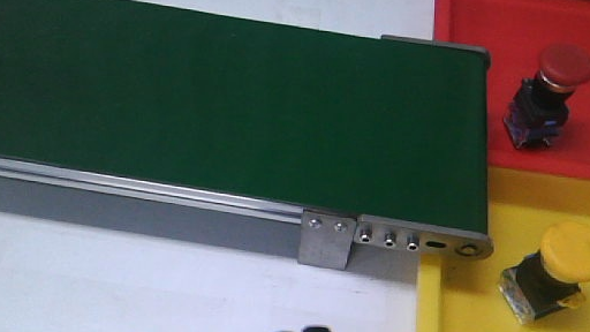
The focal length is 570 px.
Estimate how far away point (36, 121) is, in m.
0.359
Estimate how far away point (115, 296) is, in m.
0.378
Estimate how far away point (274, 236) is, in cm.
40.7
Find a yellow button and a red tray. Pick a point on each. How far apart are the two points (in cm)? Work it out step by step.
Yellow button: at (573, 250), depth ~ 32.5 cm
Red tray: at (509, 5), depth ~ 53.9 cm
Offset in the image plane ~ 22.4 cm
Depth offset = 53.9 - 32.5 = 21.4 cm
Distance = sqrt(offset in the image plane**2 + depth offset**2) = sqrt(22.4**2 + 21.4**2) = 31.0 cm
